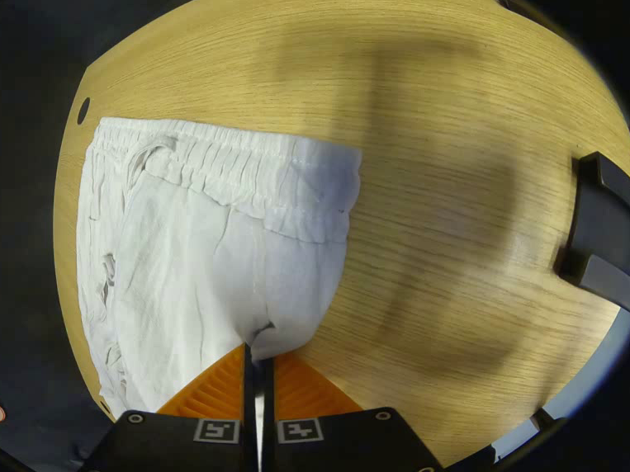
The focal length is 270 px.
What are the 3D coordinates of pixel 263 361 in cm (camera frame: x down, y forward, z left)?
(7.2, 11.8, 2.3)

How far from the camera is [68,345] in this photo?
1.409 ft

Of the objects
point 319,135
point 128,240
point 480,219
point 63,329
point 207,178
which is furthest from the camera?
point 63,329

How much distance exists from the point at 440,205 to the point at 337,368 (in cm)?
10.3

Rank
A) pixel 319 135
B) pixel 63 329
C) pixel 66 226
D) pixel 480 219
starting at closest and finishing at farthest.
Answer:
pixel 480 219 < pixel 319 135 < pixel 66 226 < pixel 63 329

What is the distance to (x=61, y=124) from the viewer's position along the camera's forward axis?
0.310m

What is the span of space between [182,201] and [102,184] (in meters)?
0.154

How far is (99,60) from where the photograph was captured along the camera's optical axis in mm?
265

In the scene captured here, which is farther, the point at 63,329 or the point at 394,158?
the point at 63,329

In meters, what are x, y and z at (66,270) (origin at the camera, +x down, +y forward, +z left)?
(0.077, 0.323, 0.453)

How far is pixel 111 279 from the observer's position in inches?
8.08

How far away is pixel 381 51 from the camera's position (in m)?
0.102

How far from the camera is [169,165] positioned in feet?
0.518

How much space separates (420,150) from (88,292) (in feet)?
1.256

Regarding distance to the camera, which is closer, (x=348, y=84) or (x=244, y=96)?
(x=348, y=84)

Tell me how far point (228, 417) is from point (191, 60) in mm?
266

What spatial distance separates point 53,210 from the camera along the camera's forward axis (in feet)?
1.177

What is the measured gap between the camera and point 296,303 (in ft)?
0.413

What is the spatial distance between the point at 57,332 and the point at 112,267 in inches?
22.07

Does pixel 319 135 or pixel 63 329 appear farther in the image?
pixel 63 329

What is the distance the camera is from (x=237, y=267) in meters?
0.136

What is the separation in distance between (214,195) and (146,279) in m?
0.102

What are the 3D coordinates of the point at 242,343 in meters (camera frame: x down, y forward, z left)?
(0.069, 0.133, 0.038)
